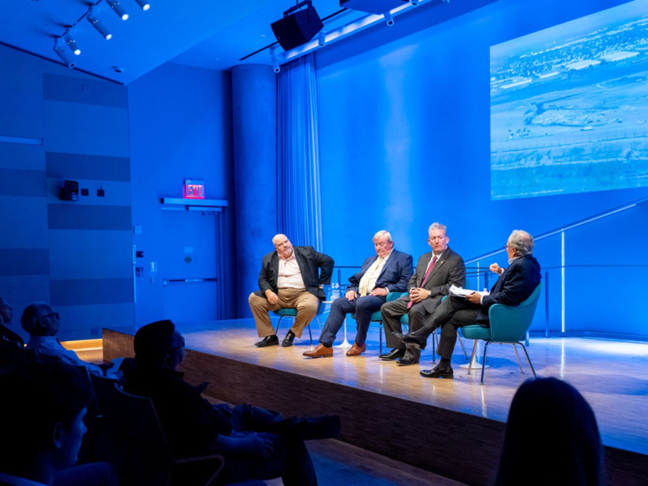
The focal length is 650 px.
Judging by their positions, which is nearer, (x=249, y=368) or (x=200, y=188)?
(x=249, y=368)

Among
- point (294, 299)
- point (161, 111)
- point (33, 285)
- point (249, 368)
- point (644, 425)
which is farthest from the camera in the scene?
point (161, 111)

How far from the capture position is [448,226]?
330 inches

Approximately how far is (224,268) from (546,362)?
635cm

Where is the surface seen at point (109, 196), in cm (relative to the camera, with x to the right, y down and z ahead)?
(-284, -61, 879)

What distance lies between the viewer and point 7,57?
8083 mm

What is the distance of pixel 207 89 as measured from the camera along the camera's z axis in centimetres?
1036

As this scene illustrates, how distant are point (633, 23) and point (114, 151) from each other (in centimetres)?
647

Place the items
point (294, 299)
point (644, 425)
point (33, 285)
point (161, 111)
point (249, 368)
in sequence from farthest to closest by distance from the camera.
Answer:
point (161, 111) > point (33, 285) > point (294, 299) > point (249, 368) > point (644, 425)

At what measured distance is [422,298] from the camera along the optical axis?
4.98m

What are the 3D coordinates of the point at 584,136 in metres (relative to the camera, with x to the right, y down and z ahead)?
(2.81, -1.15, 6.91)

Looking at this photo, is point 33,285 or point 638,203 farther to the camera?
point 33,285

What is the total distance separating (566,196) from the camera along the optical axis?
7.09 m

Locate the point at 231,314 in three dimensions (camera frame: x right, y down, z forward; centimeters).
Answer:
(-149, 115, 1055)

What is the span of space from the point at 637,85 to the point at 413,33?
3207 mm

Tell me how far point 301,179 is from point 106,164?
9.34 feet

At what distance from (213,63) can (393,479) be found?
26.5 feet

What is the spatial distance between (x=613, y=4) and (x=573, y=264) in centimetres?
278

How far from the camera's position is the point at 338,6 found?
821 cm

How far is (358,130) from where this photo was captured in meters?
9.59

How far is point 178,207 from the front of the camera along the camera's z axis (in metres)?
10.0

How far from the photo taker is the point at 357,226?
9.65 metres

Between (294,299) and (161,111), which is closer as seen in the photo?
(294,299)
